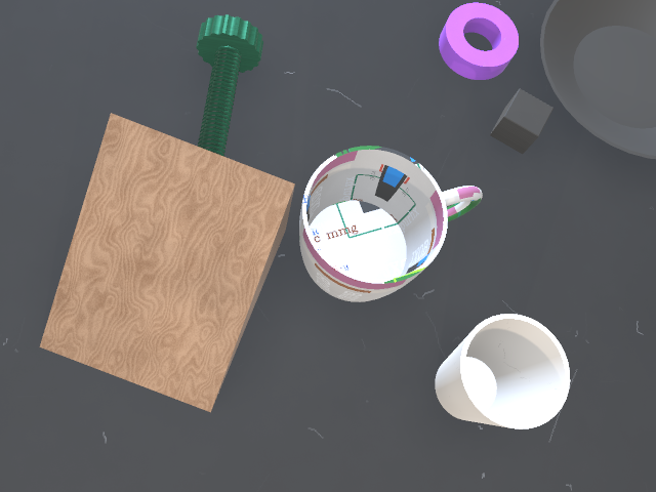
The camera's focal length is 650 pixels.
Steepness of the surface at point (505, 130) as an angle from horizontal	90°
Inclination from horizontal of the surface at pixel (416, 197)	86°
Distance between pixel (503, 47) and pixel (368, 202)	7 inches
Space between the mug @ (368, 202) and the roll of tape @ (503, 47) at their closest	5 inches
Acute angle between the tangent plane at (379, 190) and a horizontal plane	83°
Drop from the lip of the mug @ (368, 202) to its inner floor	3 inches
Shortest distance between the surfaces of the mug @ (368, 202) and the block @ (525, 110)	3 inches
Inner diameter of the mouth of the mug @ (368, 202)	3 inches
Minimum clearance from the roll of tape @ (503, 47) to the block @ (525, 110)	1 inch
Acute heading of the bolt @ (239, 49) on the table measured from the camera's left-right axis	84°
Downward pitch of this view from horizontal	70°
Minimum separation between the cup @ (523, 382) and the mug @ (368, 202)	2 inches
